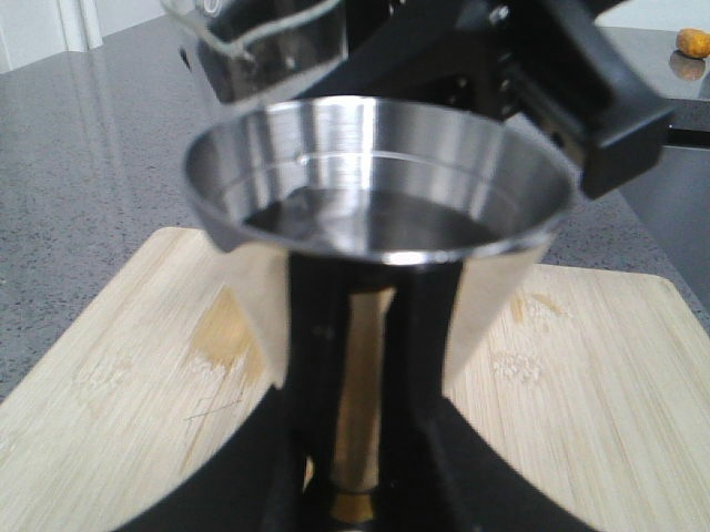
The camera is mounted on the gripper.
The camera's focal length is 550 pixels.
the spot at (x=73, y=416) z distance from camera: 19 cm
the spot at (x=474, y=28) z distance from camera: 12 cm
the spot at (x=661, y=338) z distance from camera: 24 cm
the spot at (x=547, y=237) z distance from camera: 6 cm
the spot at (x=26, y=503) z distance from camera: 16 cm
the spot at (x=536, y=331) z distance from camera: 24 cm
